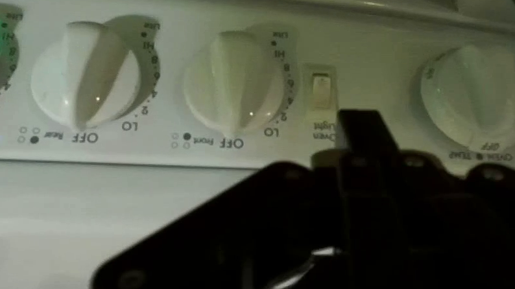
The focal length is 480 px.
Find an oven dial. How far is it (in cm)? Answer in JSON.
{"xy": [475, 95], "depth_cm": 24.3}
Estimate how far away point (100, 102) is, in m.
0.222
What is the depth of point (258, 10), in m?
0.276
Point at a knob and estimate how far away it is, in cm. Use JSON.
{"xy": [233, 83], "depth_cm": 22.3}
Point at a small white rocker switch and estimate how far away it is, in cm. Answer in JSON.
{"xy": [321, 91], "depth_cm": 25.5}
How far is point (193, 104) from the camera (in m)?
0.230
